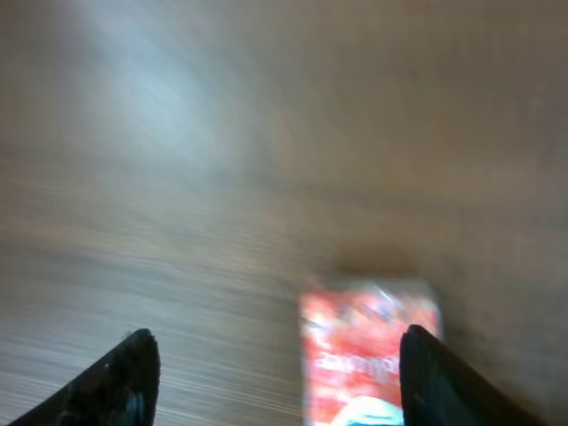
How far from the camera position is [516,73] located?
0.527ft

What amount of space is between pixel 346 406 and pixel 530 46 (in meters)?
0.173

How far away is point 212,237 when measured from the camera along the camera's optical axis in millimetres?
199

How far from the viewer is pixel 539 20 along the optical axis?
0.156 metres

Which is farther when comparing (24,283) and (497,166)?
(24,283)

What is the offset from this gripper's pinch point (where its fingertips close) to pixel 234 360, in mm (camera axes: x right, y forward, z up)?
(-25, 111, -46)

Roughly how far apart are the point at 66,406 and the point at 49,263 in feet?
0.626

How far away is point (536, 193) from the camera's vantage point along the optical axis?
0.544 ft

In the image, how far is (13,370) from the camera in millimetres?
239

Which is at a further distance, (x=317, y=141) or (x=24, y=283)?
(x=24, y=283)

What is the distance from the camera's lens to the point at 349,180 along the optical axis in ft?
0.593

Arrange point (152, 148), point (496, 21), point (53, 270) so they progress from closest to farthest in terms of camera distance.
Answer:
point (496, 21) → point (152, 148) → point (53, 270)

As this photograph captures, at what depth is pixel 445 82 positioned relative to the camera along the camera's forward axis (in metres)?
0.166

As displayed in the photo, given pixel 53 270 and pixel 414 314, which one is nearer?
pixel 414 314

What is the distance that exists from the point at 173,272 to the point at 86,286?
5.6 centimetres

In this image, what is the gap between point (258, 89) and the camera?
7.19 inches

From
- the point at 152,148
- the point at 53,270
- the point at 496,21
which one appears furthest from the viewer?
the point at 53,270

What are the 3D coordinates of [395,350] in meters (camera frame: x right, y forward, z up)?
(0.048, 0.166, -0.060)

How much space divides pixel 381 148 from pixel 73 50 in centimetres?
16.6

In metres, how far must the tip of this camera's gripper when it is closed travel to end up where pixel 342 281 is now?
0.098

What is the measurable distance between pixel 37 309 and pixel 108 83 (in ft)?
0.463

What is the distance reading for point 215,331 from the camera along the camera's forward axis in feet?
0.676

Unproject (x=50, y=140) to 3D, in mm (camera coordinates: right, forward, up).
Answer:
(-129, 209, 40)

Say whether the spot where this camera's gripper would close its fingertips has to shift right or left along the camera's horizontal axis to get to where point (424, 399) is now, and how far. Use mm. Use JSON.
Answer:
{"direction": "right", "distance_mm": 31}

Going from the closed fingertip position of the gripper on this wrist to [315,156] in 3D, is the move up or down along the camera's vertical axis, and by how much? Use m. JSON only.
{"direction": "up", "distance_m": 0.060}

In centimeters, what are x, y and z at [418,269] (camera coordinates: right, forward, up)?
(6.3, 18.0, -2.6)

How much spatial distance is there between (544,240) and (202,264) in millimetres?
161
